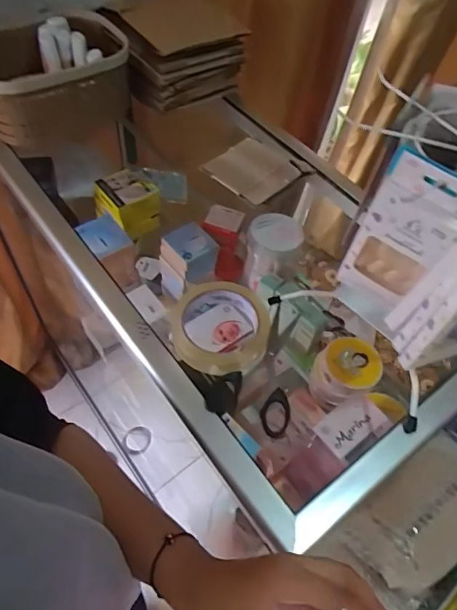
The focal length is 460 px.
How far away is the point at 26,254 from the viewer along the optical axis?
1168 millimetres

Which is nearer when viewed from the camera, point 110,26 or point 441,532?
point 441,532

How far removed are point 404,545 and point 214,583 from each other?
0.208m

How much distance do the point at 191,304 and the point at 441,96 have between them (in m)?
0.292

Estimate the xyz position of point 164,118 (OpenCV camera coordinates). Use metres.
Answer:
(-0.124, -0.364, 0.888)

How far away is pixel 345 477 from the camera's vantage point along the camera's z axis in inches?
16.18

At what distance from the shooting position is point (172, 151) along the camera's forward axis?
95.5cm

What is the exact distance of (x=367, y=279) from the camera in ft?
1.323

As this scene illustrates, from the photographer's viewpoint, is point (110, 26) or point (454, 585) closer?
point (454, 585)

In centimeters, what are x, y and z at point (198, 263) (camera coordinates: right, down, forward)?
(-4.5, -6.2, 67.5)

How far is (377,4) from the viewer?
4.795 feet

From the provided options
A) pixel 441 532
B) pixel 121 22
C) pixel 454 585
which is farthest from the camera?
pixel 121 22

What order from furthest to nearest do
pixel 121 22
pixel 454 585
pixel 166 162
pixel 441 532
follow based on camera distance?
pixel 166 162 > pixel 121 22 > pixel 454 585 > pixel 441 532

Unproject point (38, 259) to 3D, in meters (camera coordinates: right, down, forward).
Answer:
(-0.488, -0.117, 1.172)

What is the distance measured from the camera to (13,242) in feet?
3.757

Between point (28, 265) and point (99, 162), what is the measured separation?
426mm

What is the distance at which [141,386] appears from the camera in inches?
57.37

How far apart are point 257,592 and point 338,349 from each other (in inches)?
14.92

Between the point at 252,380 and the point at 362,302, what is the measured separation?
0.258 metres

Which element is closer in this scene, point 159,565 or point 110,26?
point 159,565

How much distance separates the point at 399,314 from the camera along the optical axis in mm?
368

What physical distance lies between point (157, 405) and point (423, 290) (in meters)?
1.216

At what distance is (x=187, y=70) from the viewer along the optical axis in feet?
2.169
